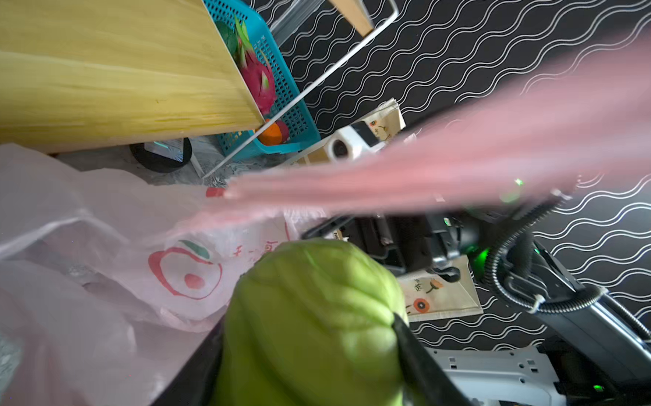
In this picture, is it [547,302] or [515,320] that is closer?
[547,302]

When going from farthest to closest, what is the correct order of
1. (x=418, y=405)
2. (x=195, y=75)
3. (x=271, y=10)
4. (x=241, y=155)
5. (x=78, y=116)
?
(x=271, y=10) > (x=241, y=155) > (x=195, y=75) > (x=78, y=116) > (x=418, y=405)

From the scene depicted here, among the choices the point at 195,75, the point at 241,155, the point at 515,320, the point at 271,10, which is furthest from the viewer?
the point at 515,320

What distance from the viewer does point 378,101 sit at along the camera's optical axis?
2.115 feet

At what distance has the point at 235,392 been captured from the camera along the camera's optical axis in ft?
0.220

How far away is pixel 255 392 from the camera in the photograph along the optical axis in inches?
2.60

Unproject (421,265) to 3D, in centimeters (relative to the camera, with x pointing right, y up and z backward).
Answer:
(7.1, -4.3, -19.1)

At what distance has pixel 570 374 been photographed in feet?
1.175

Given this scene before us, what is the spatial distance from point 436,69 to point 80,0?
0.617 m

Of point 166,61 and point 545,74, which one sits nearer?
point 166,61

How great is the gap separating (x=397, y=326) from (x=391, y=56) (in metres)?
0.662

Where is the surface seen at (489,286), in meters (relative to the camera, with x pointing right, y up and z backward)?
(0.159, -0.075, -0.253)

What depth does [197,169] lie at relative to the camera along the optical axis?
0.408m

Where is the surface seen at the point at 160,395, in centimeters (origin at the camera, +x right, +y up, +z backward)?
(-4.0, -4.4, -6.1)

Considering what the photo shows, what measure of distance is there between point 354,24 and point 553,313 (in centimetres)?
32.8

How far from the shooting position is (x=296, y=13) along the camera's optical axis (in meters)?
0.653

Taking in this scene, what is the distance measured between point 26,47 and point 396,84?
629 mm

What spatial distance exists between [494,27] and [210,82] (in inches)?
22.86

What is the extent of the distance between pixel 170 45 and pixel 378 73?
51.4 centimetres

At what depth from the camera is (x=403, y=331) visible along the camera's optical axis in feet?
0.270

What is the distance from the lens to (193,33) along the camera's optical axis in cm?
27.6

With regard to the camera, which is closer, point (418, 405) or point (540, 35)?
point (418, 405)

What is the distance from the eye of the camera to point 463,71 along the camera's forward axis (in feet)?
1.816
